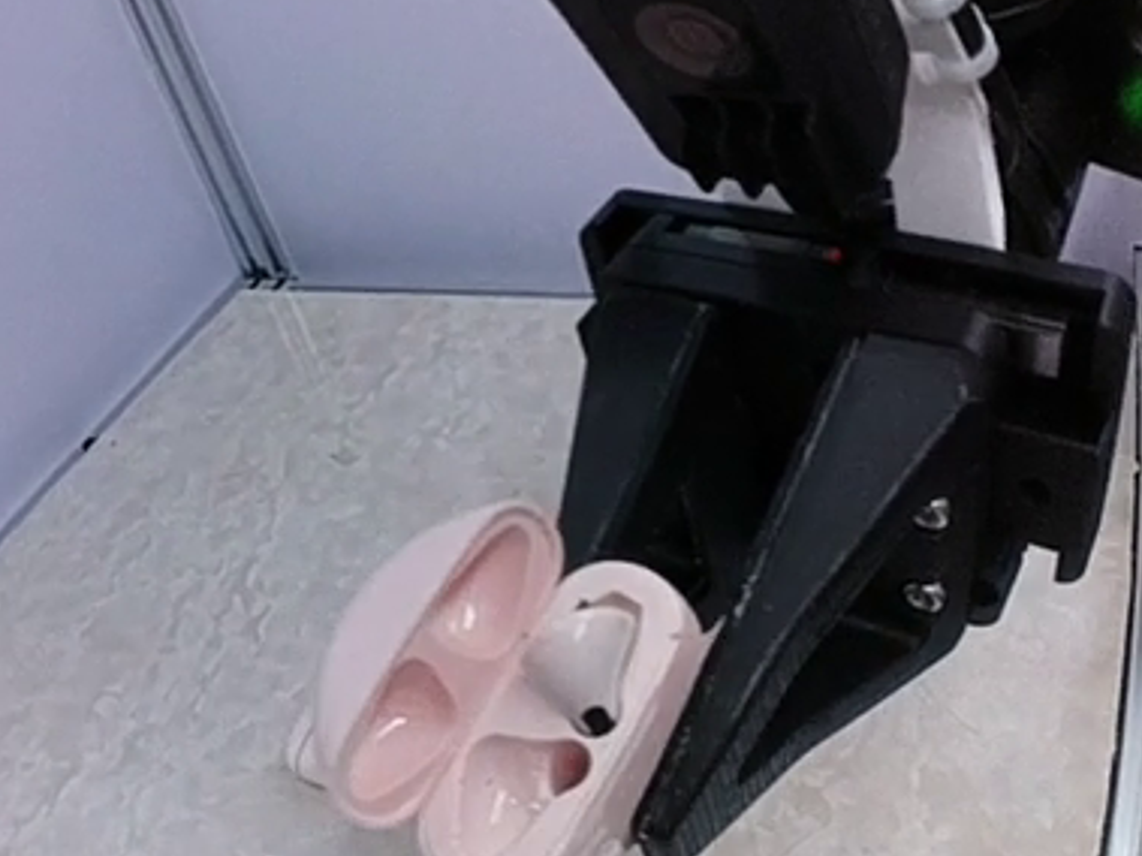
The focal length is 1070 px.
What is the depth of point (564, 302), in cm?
74.4
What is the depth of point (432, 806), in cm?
12.9
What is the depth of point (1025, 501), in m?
0.151
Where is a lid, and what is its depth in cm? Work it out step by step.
Pixel: (426, 643)
Edge pixels: (329, 786), (524, 503)
Size in the image = √((524 - 329)² + (786 - 503)²) = 344 px
True size ≈ 4.4 cm
Depth = focal length · true size / size in the image = 1070 · 4.4 / 344 = 13.7 cm
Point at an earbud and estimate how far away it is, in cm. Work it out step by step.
Pixel: (580, 655)
Edge pixels: (566, 714), (589, 605)
Size in the image = √((589 - 566)² + (714 - 605)²) = 111 px
True size ≈ 1.4 cm
Depth = focal length · true size / size in the image = 1070 · 1.4 / 111 = 13.5 cm
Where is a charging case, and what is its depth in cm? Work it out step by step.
Pixel: (432, 733)
Edge pixels: (422, 848), (572, 573)
Size in the image = √((572 - 422)² + (848 - 573)²) = 313 px
True size ≈ 4.1 cm
Depth = focal length · true size / size in the image = 1070 · 4.1 / 313 = 14.0 cm
